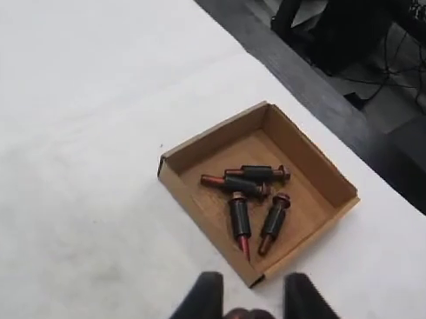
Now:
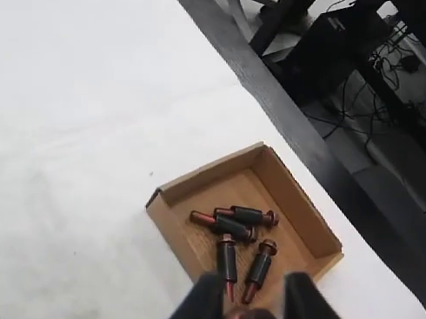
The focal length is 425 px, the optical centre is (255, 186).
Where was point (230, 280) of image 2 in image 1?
[245, 234]
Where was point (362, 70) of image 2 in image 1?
[401, 22]
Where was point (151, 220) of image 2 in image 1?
[164, 186]
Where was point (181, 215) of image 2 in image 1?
[192, 180]
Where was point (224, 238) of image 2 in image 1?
[234, 196]
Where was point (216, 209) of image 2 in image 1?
[226, 171]
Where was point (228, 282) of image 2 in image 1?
[242, 236]
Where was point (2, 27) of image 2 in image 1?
[12, 33]
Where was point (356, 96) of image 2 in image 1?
[397, 49]
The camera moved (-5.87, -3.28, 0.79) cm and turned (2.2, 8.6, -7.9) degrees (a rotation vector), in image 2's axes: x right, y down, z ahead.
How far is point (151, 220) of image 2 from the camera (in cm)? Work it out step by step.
Match in image 1: (164, 186)
Lens distortion: small
Corrected for the turn = (164, 186) rotated by (-2.2, -8.6, 7.9) degrees = (94, 185)
Disparity in x = 94 − 151 = -57 px
Pixels from centre = 94 − 255 = -161 px
Depth = (focal length × move right − pixels from centre × move ahead) / disparity = (425 × (-5.87) − (-161) × 0.79) / (-57) = (-2494.75 − (-127.19)) / (-57) = -2367.56 / (-57) = 41.5 cm
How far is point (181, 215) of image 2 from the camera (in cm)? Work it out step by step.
Match in image 1: (192, 180)
Lens distortion: small
Corrected for the turn = (192, 180) rotated by (-2.2, -8.6, 7.9) degrees = (125, 183)
Disparity in x = 125 − 181 = -56 px
Pixels from centre = 125 − 255 = -130 px
Depth = (focal length × move right − pixels from centre × move ahead) / disparity = (425 × (-5.87) − (-130) × 0.79) / (-56) = (-2494.75 − (-102.7)) / (-56) = -2392.05 / (-56) = 42.7 cm
